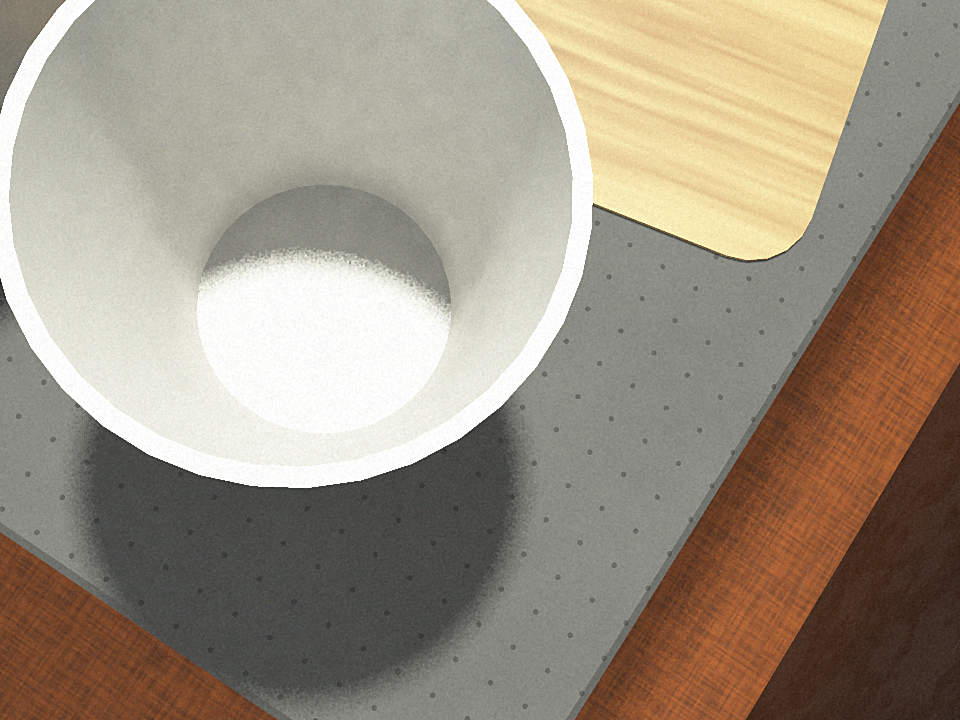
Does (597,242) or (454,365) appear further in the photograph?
(597,242)

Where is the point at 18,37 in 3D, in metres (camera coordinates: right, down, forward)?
(-0.089, -0.062, 0.249)

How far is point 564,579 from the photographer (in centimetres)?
28.4

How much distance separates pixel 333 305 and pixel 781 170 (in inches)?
4.24

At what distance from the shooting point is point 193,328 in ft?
0.91

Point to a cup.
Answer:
(291, 224)

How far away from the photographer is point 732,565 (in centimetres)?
117.0

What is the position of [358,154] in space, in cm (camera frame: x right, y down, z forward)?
(-2.5, -4.3, 27.1)

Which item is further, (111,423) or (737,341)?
(737,341)

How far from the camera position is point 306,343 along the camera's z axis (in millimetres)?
283

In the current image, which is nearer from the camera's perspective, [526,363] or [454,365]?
[526,363]

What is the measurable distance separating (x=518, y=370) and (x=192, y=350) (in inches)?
4.15

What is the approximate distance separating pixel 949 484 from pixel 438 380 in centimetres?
88.1

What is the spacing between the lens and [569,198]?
0.636ft

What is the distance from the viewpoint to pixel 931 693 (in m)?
0.85

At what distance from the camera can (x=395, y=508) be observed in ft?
0.93

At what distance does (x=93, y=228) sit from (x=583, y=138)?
8.6cm

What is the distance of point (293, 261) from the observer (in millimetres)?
285
